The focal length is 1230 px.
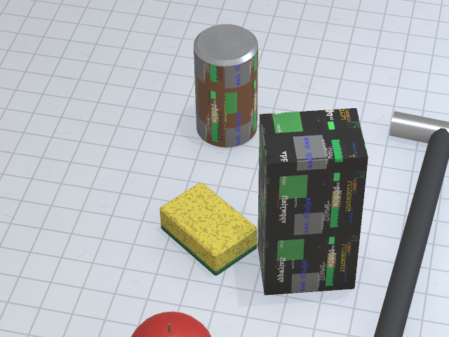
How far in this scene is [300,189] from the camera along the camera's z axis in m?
1.073

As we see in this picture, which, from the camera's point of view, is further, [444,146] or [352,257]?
[444,146]

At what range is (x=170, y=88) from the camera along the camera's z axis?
138.5 cm

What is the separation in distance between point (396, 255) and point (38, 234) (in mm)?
356

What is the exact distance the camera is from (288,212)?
3.582ft

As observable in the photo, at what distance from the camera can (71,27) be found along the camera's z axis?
1.463 metres

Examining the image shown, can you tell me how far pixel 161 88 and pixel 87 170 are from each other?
5.87 inches

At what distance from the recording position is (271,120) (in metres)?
1.084

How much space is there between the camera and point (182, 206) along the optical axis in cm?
121.3

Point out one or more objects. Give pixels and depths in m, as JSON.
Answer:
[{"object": "sponge", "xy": [208, 228], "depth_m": 1.192}]

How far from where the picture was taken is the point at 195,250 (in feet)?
3.924

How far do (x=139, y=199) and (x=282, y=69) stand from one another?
9.98 inches

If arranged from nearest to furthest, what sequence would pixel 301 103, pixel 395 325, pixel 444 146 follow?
pixel 395 325 → pixel 444 146 → pixel 301 103

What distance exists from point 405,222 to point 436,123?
0.127 metres

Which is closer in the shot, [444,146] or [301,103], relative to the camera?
[444,146]

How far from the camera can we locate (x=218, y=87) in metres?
1.251

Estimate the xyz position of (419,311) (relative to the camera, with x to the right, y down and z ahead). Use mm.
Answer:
(184, 135, 1158)

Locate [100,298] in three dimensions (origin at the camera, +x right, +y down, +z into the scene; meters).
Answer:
(-0.118, 0.124, 1.173)
